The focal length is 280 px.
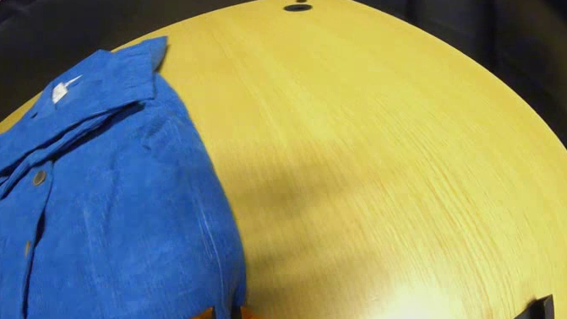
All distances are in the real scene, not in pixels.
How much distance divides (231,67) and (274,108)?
0.356 ft

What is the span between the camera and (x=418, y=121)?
22.6 centimetres

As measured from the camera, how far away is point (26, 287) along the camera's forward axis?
0.127m

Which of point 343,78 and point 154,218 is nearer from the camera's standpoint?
point 154,218

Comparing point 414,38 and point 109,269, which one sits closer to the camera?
point 109,269

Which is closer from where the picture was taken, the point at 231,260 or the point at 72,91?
the point at 231,260

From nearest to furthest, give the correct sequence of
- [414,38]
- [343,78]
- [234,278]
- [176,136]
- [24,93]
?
[234,278], [176,136], [343,78], [414,38], [24,93]

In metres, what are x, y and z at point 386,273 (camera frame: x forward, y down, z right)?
(0.145, 0.074, 0.068)

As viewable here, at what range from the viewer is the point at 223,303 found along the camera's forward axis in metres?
0.127

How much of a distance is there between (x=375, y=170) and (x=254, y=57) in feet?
0.730

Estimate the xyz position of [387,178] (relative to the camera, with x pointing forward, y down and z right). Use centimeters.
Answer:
(19.0, 1.3, 7.7)

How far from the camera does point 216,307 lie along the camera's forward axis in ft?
0.411

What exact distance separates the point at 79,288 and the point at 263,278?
13.9 cm

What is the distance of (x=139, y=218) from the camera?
17.2 cm

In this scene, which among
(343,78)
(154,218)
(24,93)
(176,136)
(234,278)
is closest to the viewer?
(234,278)

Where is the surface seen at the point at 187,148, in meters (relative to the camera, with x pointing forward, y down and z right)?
(0.210, -0.011, -0.077)

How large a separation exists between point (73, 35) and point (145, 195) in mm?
521

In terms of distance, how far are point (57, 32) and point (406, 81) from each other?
0.631 meters

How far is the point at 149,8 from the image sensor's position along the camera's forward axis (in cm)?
43.8

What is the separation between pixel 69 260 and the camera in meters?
0.150

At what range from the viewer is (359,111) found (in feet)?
0.780

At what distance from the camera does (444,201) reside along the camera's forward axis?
0.173 meters

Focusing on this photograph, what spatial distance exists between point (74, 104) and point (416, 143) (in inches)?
14.90
